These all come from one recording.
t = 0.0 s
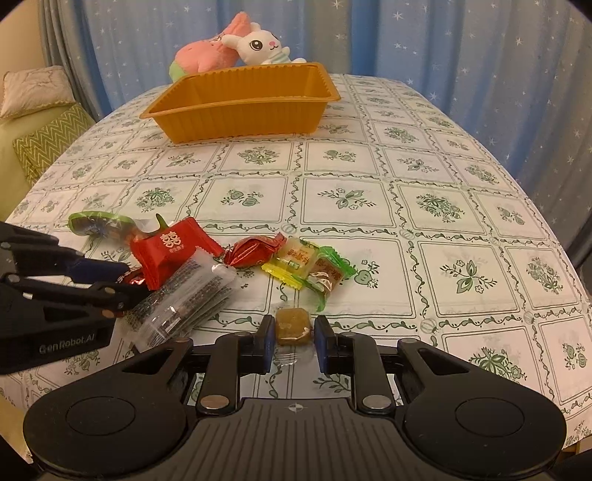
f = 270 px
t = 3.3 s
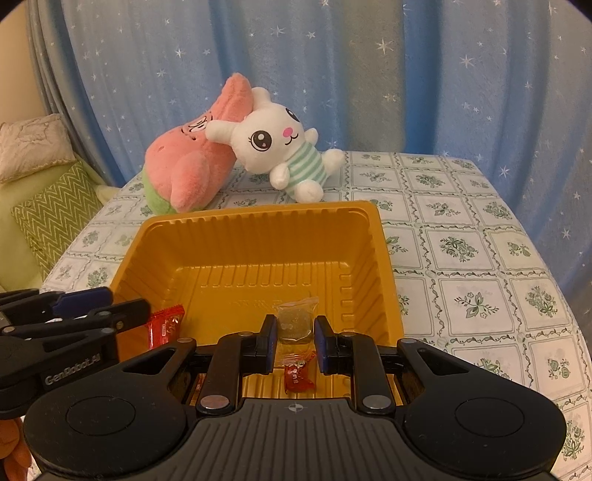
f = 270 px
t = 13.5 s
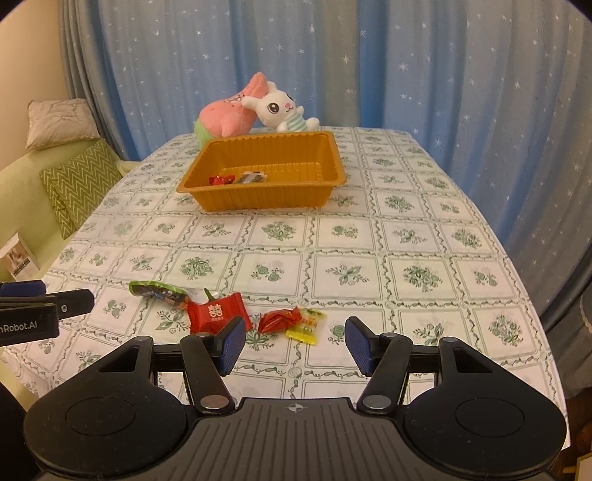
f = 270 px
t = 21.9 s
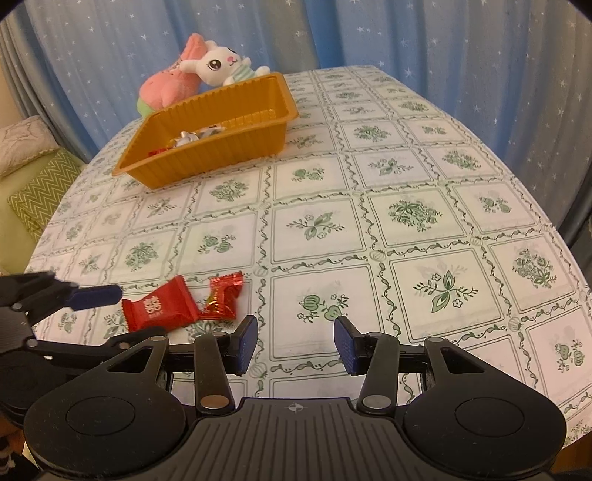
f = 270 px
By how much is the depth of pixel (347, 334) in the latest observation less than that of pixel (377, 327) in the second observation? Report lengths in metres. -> 0.094 meters
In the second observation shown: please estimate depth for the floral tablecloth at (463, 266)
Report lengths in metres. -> 0.287 meters
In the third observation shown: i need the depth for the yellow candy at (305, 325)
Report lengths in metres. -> 0.279 meters
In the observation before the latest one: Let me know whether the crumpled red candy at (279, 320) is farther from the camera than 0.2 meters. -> Yep
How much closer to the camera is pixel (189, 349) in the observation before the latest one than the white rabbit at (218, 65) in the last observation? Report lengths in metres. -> 0.389 meters
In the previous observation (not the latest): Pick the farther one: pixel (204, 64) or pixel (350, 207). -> Pixel (204, 64)
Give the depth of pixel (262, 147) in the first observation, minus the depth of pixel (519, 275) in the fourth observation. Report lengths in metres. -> 0.148 meters
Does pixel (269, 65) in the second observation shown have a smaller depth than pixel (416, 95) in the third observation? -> Yep
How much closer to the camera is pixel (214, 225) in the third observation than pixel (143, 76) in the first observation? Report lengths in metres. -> 0.450 meters
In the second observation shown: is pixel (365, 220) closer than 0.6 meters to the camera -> Yep
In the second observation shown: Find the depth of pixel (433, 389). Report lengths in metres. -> 0.058 meters
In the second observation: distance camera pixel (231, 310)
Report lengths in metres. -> 0.280 meters
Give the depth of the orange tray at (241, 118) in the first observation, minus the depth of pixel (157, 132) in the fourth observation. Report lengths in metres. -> -0.112 meters
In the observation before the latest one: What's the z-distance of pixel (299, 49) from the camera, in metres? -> 0.735 meters
